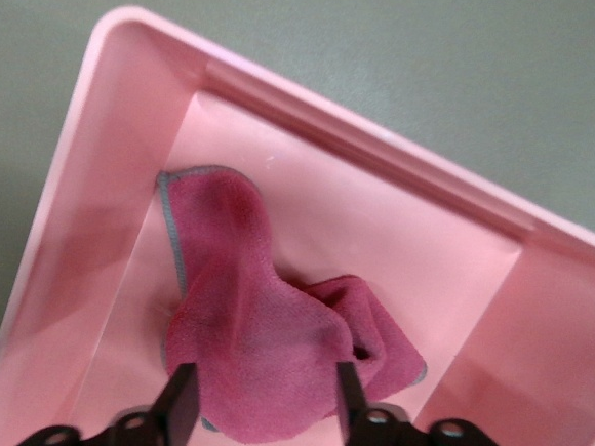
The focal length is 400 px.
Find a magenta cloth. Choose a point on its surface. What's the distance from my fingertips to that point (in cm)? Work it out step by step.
Where the fingertips would meet: pixel (267, 378), depth ≈ 16.4 cm
Magenta cloth: pixel (262, 336), depth ≈ 21.2 cm
Ahead = object depth − fingertip depth = 21.2 − 16.4 = 4.8 cm
Right of the fingertips ≈ -0.6 cm
Down from the fingertips ≈ -0.5 cm
Distance = √(ahead² + right² + down²) = √(4.8² + (-0.6)² + (-0.5)²) = 4.9 cm
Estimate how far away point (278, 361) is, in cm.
21.5
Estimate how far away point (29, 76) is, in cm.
22.0
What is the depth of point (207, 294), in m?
0.223
